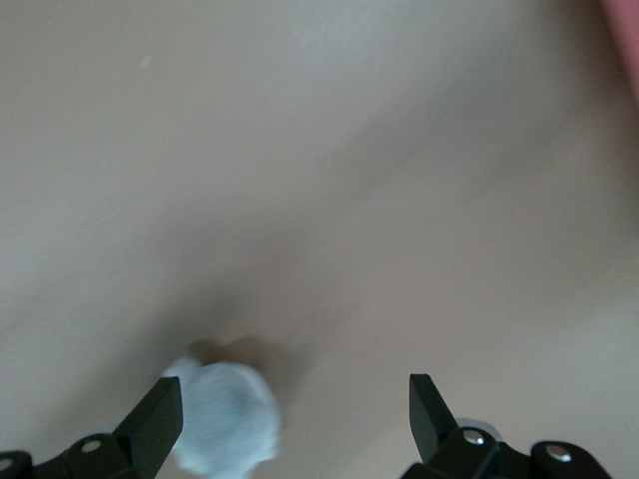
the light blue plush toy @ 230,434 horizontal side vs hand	left
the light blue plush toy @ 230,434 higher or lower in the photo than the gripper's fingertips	lower
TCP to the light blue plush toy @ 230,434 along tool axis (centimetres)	11
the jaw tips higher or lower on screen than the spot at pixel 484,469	higher
